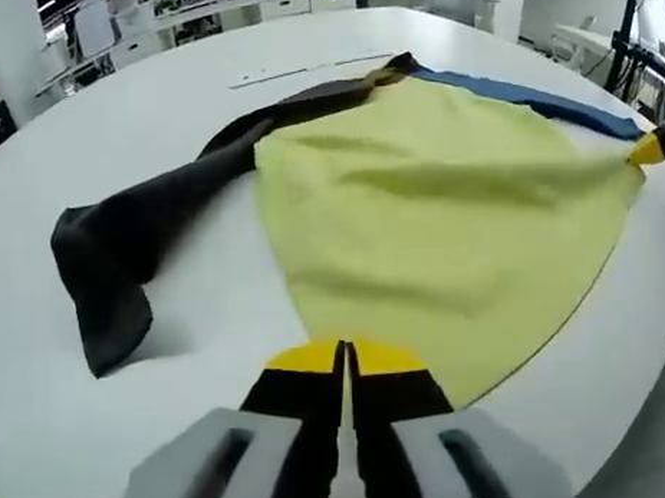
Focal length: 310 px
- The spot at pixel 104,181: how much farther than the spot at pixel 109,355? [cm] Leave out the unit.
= 13.8
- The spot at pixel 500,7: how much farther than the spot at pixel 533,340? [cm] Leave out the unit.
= 249.7
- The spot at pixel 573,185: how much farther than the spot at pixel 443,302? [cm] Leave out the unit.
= 3.8
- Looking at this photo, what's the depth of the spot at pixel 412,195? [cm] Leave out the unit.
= 21.6
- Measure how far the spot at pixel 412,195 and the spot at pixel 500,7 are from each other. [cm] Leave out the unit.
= 454.2
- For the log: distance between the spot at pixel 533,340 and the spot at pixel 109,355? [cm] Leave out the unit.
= 25.4
